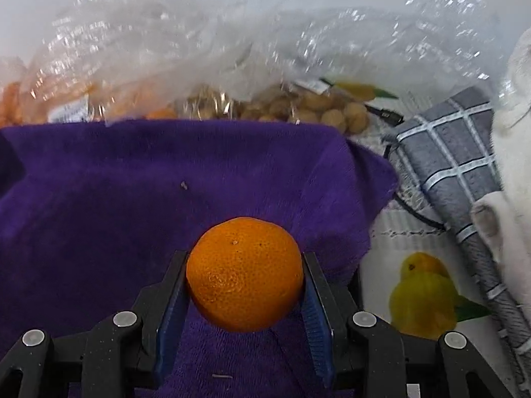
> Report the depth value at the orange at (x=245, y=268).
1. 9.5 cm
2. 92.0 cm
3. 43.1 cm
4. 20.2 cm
1.
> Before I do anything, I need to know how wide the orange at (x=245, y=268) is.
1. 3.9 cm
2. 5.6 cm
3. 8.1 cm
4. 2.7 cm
1.
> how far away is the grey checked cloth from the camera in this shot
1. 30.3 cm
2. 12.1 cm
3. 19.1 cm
3.
